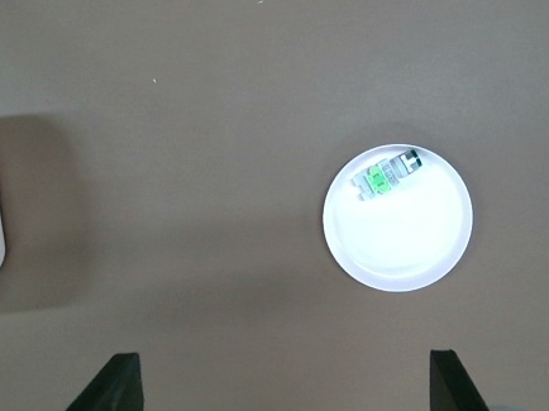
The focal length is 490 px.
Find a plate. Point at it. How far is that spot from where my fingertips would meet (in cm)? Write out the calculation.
Where the fingertips would meet: at (285, 361), depth ≈ 16.4 cm
Plate: at (397, 240), depth ≈ 62.2 cm
Ahead = object depth − fingertip depth = 62.2 − 16.4 = 45.8 cm
Right of the fingertips ≈ 11.2 cm
Down from the fingertips ≈ 1.4 cm
Straight-line distance = √(ahead² + right² + down²) = √(45.8² + 11.2² + 1.4²) = 47.2 cm
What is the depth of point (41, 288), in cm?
64.6
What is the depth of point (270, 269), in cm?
63.2
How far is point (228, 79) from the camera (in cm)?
61.7
